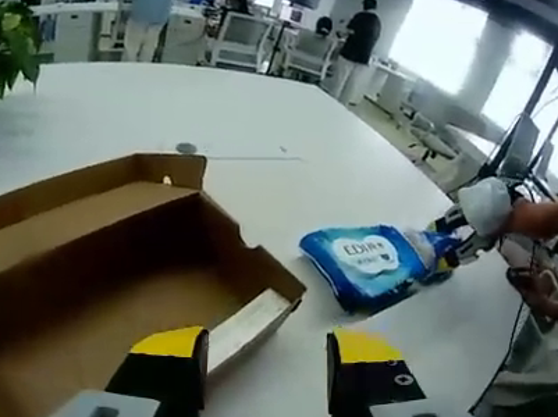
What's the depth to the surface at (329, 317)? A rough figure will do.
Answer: 34 centimetres
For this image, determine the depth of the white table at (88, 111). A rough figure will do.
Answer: 52 centimetres
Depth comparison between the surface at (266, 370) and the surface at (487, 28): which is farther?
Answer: the surface at (487, 28)
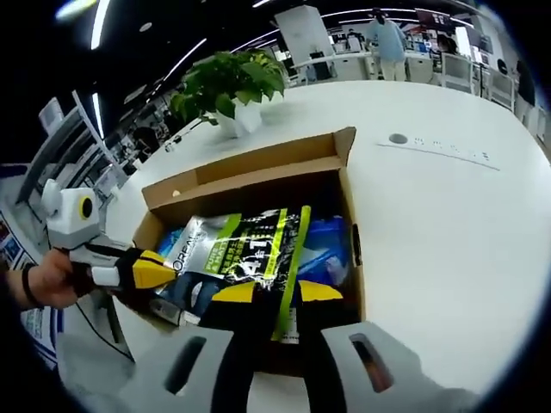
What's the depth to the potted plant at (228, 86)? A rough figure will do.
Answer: 40 centimetres
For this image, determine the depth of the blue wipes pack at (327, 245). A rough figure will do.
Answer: 14 centimetres
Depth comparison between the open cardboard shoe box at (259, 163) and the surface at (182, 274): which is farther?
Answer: the open cardboard shoe box at (259, 163)
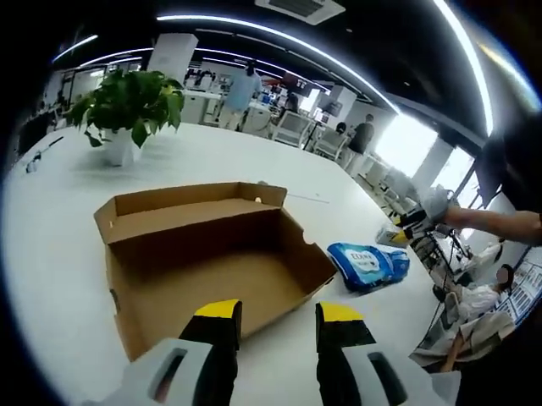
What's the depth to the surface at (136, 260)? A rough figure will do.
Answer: 18 centimetres
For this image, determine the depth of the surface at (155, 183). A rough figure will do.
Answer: 37 centimetres
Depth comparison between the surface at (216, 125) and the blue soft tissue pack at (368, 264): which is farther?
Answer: the surface at (216, 125)
